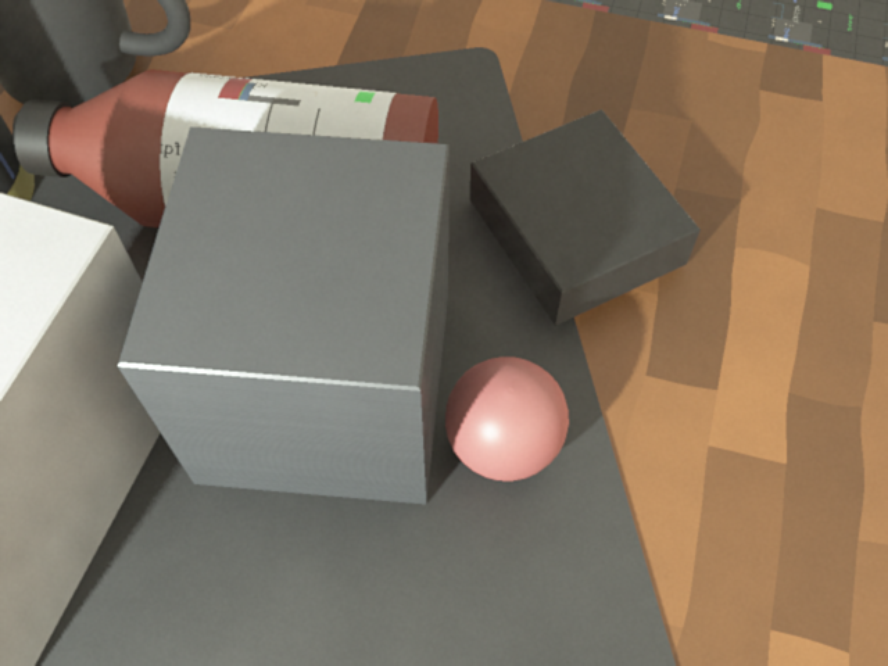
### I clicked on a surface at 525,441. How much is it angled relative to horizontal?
~49 degrees

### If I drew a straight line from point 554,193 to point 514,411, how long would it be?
~10.6 centimetres

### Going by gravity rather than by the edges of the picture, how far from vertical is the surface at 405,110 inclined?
~78 degrees

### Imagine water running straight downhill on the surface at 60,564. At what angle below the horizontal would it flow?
~90 degrees

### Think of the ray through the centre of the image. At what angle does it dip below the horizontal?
~60 degrees

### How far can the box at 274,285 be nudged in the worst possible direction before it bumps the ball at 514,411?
~0.4 centimetres

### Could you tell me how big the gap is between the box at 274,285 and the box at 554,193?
~3.1 centimetres

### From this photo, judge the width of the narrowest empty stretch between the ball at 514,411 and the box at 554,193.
~3.3 centimetres

